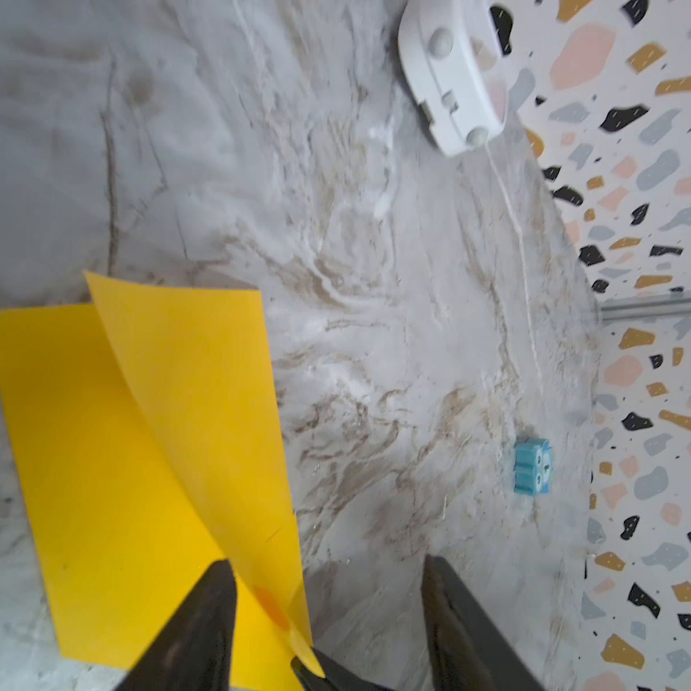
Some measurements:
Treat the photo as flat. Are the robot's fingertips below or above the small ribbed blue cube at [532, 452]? Below.
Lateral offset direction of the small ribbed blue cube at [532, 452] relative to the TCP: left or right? Right.
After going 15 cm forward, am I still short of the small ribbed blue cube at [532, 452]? Yes.
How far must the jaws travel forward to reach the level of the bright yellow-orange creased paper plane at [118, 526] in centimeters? 3.4 cm.
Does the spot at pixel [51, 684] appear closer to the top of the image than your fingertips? No.
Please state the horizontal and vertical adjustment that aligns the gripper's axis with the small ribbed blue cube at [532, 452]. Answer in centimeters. 20.9 cm to the right; 16.5 cm down.
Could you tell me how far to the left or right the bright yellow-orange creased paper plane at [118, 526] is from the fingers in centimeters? 7.1 cm to the left.
